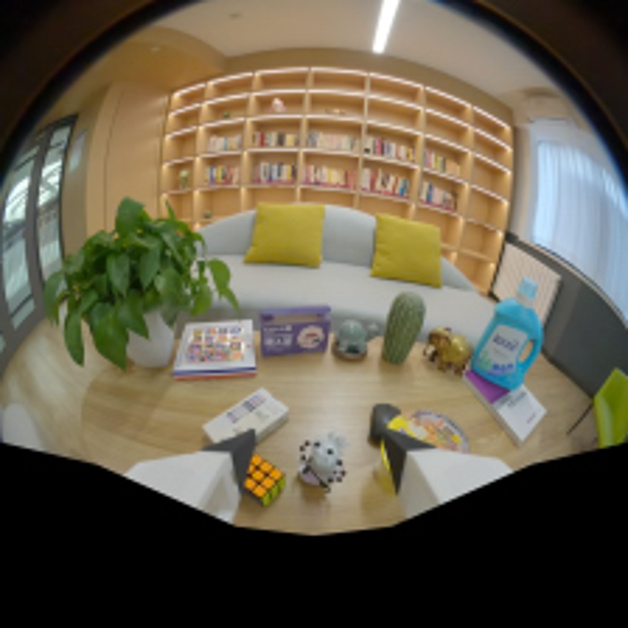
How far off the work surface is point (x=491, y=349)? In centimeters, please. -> 10.1 cm
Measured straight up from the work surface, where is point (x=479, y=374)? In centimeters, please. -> 2.5 cm
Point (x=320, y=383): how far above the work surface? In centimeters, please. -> 0.0 cm
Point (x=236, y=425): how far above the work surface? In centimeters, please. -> 2.8 cm
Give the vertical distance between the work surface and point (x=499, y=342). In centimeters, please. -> 12.8 cm
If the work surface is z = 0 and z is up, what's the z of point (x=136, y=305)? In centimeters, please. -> 21.4 cm
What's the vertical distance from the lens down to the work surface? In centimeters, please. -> 38.0 cm
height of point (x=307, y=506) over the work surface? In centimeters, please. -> 0.0 cm
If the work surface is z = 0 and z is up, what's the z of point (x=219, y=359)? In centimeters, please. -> 2.6 cm
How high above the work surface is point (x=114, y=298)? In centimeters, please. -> 22.2 cm
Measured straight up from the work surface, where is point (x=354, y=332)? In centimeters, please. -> 6.9 cm
